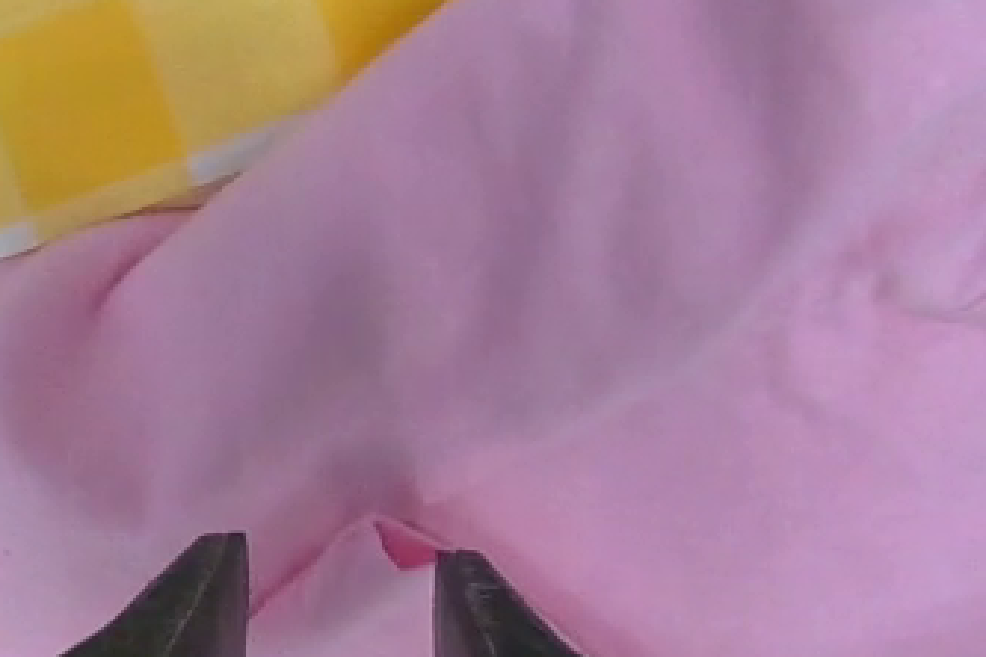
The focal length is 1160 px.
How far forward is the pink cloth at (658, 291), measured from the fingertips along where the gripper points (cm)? 2.8 cm or so.
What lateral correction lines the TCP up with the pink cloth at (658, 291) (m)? Probably 0.041 m to the right.
